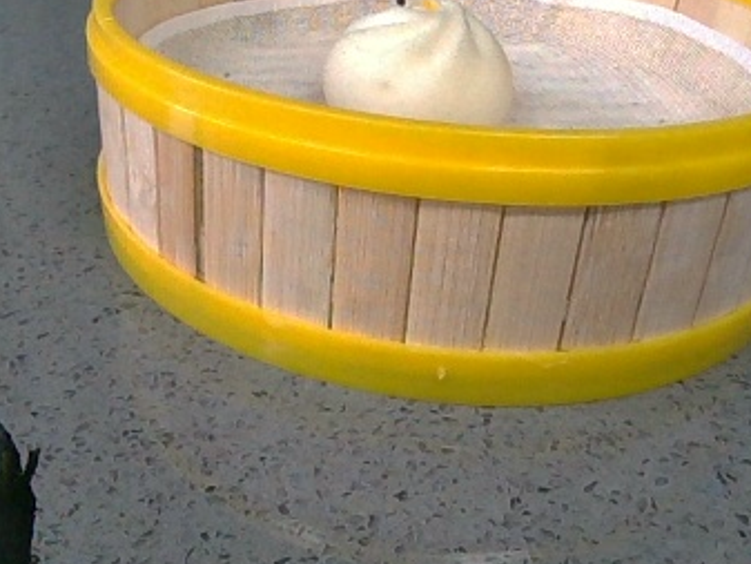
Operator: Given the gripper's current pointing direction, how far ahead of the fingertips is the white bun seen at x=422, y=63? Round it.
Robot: Approx. 17cm.
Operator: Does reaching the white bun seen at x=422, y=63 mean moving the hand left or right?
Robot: Right.
